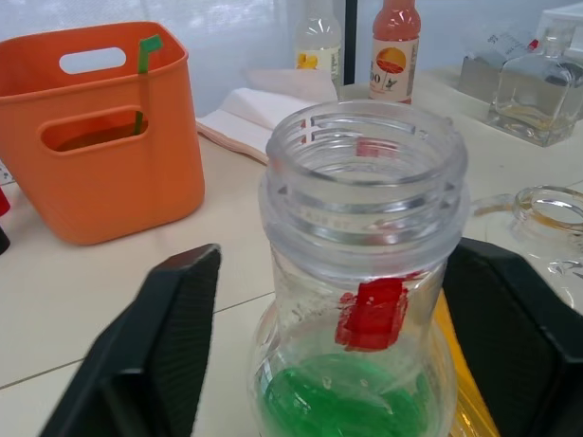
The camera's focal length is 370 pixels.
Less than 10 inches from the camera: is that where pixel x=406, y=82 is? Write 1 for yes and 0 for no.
0
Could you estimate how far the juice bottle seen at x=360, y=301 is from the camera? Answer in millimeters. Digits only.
76
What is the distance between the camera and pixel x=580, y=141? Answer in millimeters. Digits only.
452
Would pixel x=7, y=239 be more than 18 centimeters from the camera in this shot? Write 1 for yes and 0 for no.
1
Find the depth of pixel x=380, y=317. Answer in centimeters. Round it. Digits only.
8
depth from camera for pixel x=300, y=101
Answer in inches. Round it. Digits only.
19
